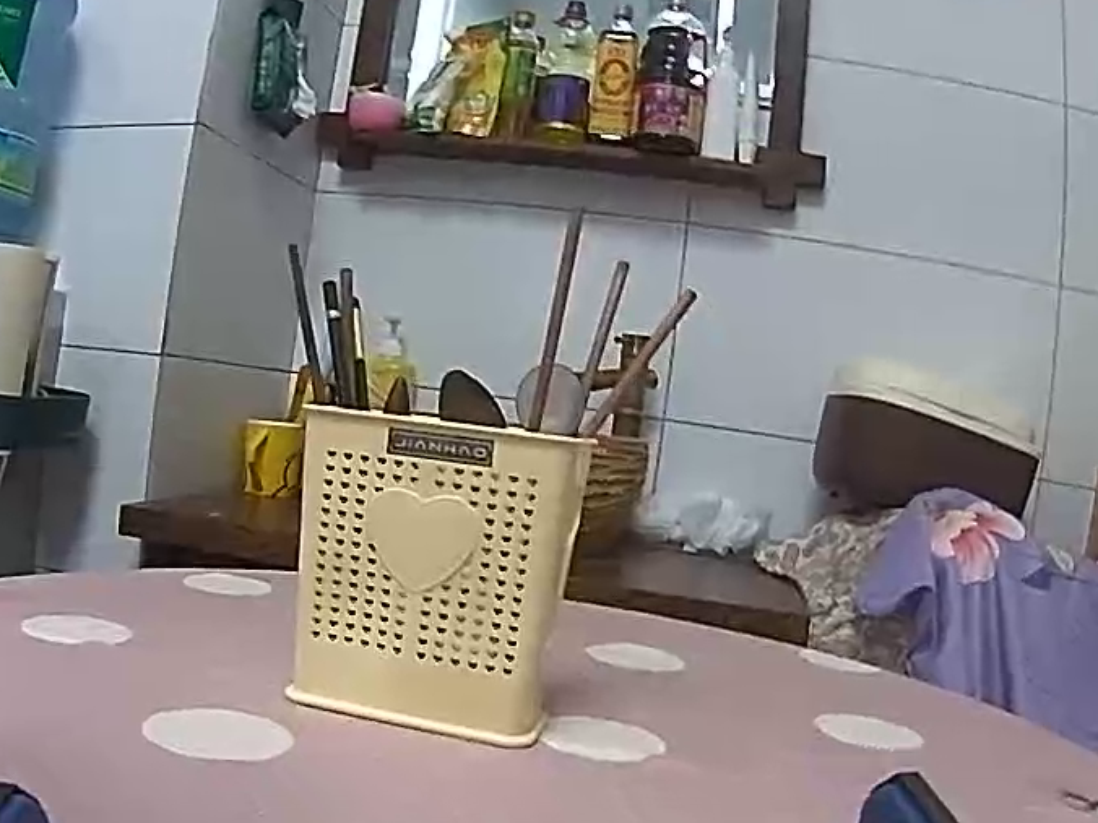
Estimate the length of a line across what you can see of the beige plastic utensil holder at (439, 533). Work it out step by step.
True size ≈ 13.2 cm
Edge pixels: (301, 560), (561, 594)
Size in pixels = √((561 - 301)² + (594 - 560)²) = 262 px
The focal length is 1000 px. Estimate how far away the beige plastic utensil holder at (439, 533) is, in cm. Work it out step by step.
Distance = focal length × true size / size in pixels = 1000 × 13.2 / 262 = 50.4 cm
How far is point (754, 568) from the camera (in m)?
1.24
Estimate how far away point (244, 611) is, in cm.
69.7
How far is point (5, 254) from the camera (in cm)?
98.7
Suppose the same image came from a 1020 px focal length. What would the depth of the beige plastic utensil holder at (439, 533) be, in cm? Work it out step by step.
Distance = focal length × true size / size in pixels = 1020 × 13.2 / 262 = 51.4 cm
